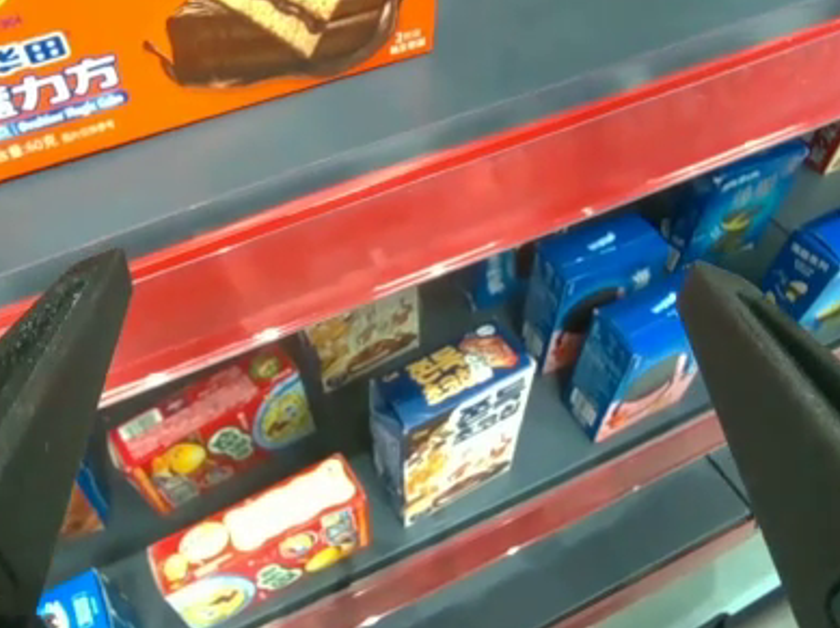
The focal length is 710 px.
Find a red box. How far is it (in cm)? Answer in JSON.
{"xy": [292, 529], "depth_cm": 45.4}
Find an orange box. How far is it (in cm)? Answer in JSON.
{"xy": [52, 39], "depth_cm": 19.0}
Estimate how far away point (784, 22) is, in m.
0.257
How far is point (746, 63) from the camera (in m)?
0.238
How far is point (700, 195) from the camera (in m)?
0.550
